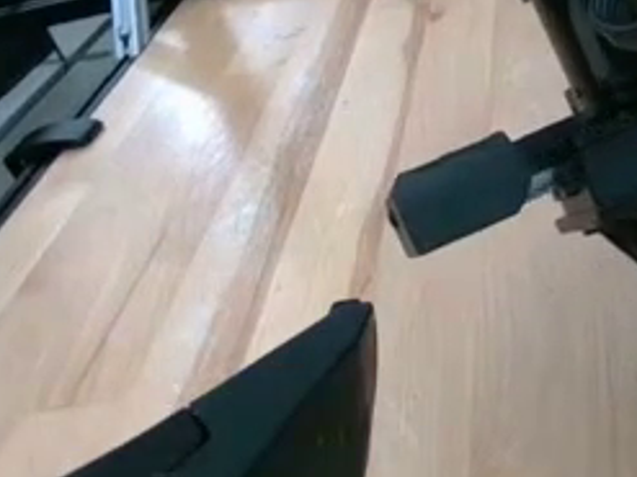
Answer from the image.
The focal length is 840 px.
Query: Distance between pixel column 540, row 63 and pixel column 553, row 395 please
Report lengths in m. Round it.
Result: That's roughly 0.24m.
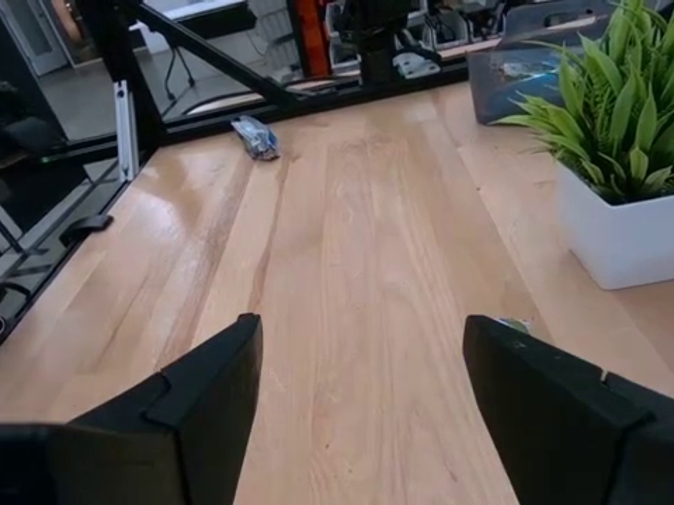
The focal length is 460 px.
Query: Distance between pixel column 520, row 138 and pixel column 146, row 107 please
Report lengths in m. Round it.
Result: That's roughly 0.53m.
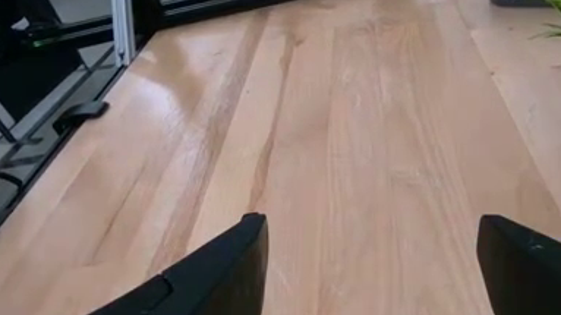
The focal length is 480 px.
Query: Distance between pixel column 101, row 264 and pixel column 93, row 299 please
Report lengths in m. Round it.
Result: That's roughly 0.03m.
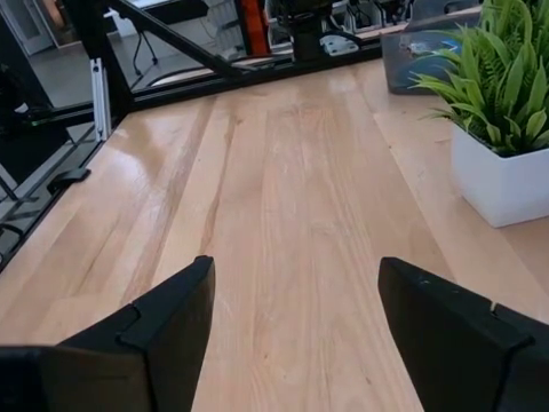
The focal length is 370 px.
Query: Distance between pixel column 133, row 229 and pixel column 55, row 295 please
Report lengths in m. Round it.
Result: That's roughly 0.10m.
